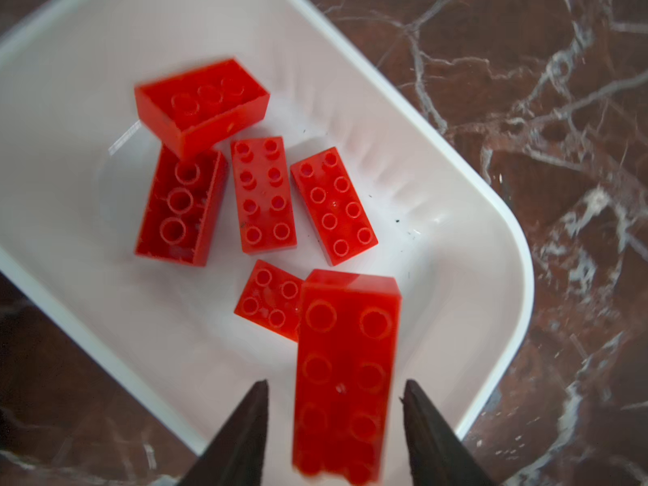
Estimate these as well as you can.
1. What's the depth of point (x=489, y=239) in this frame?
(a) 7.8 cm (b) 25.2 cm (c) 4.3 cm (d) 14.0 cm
d
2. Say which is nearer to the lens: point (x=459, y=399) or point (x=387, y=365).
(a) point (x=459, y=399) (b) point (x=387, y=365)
b
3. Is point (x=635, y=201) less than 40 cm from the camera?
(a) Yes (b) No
a
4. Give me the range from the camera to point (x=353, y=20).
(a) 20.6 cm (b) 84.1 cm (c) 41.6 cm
a
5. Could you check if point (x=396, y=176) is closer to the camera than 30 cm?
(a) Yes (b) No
a
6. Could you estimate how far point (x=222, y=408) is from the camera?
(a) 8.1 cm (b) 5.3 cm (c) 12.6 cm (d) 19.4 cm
c
